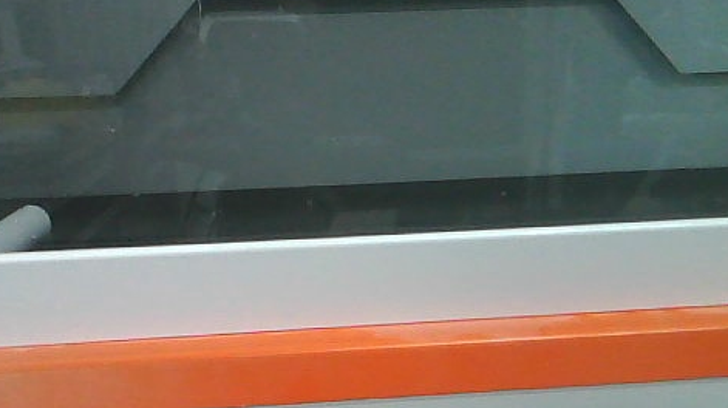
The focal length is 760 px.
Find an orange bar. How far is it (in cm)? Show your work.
Position in the image: (300, 367)
Edge pixels: (348, 328), (352, 399)
Apparent size = √((352 - 348)² + (399 - 328)²) = 71 px
Physical size ≈ 2.9 cm
Depth = focal length · physical size / apparent size = 760 · 2.9 / 71 = 31.0 cm
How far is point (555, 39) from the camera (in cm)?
98.3
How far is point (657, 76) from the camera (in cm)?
100.9
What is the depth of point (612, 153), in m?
1.043
